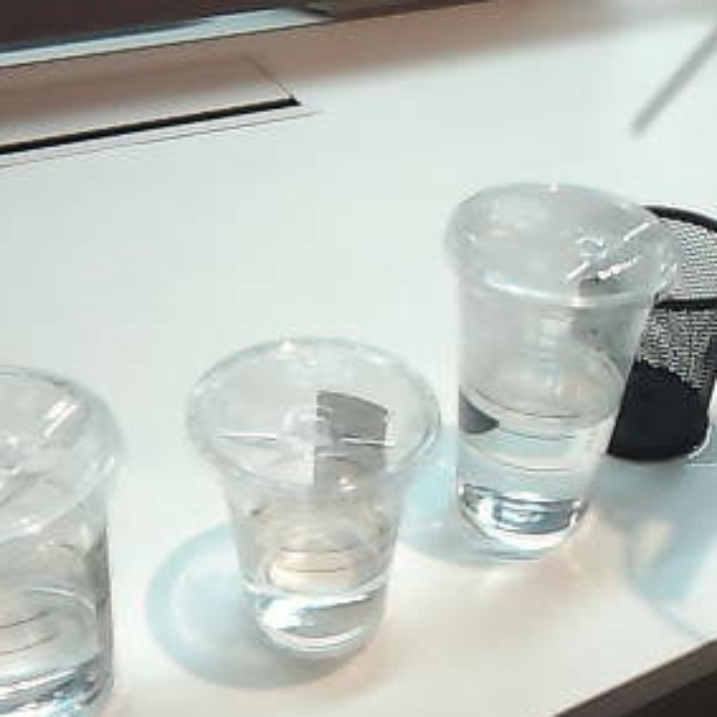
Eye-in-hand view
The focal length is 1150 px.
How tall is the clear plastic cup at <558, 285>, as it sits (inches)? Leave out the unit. 5.9
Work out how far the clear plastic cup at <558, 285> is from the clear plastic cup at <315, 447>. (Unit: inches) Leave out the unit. 4.5
